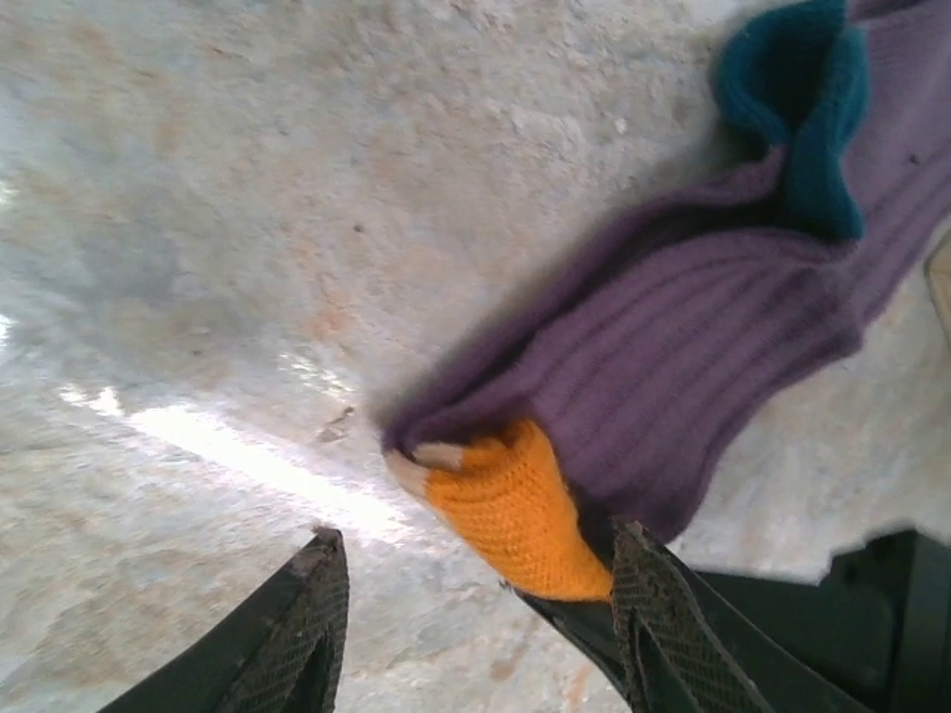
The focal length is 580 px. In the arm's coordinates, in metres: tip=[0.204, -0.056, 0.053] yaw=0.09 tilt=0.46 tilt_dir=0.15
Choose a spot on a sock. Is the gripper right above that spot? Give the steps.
Sock: at (699, 305)
Where the gripper would land: (386, 420)
Offset right in the image: about 0.083 m
Offset up in the image: about 0.018 m
Image right, in the arm's axes = (cos(yaw), sin(yaw)) = (cos(0.09), sin(0.09)) = (0.996, 0.090)
Image up, in the arm's axes = (-sin(yaw), cos(yaw)) = (-0.090, 0.996)
Move = offset right * image right + offset up * image up = 0.083 * (0.996, 0.090) + 0.018 * (-0.090, 0.996) = (0.081, 0.025) m
Target = tip + move = (0.204, -0.056) + (0.081, 0.025) = (0.285, -0.031) m
Length of the move = sqrt(0.081^2 + 0.025^2) = 0.085 m
Lined up (within 0.02 m)? 0.085 >= 0.02, so no
